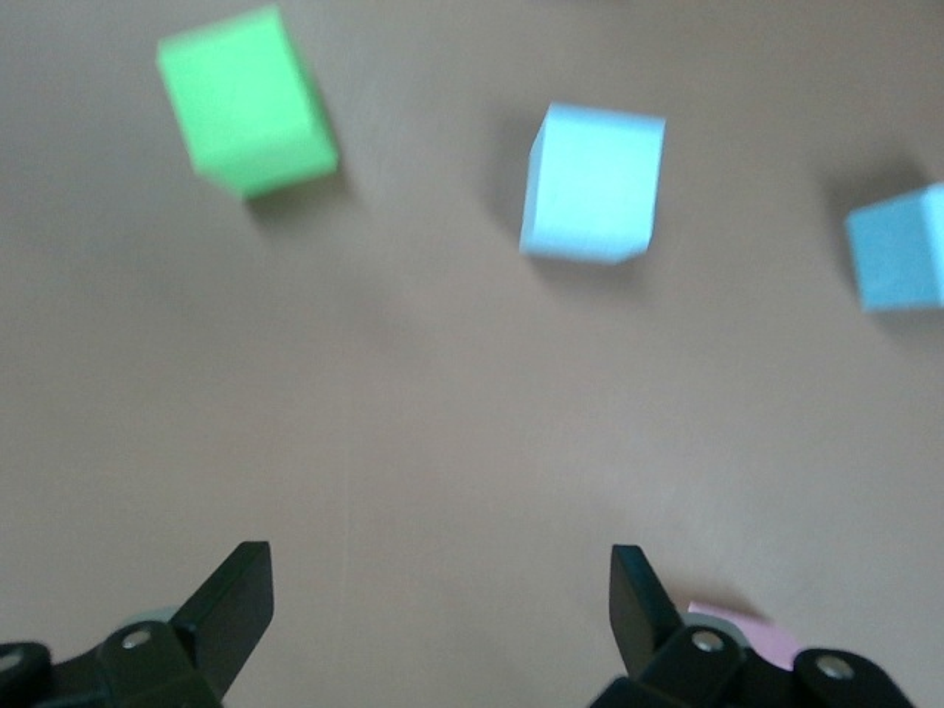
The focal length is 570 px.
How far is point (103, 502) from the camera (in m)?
0.344
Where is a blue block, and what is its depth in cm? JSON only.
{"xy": [896, 235], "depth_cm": 31.9}
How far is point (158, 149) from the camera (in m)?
0.336
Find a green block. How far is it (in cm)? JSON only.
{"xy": [241, 89], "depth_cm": 27.9}
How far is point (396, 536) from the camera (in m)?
0.352
